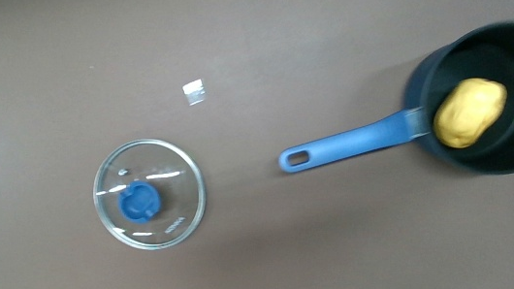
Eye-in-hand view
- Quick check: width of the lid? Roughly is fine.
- 17 cm
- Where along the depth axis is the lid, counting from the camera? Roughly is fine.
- 53 cm
